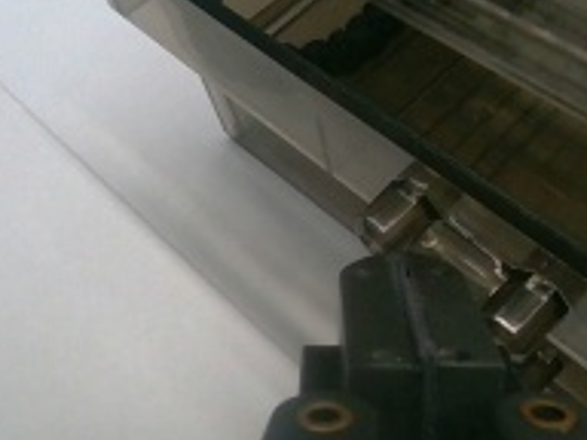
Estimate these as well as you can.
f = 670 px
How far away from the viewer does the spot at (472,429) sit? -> 3.0 inches
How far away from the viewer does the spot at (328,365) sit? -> 3.5 inches
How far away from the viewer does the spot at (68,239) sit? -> 9.0 inches
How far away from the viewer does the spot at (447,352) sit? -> 3.0 inches
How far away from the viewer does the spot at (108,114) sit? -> 10.0 inches
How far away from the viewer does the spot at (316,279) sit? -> 8.0 inches
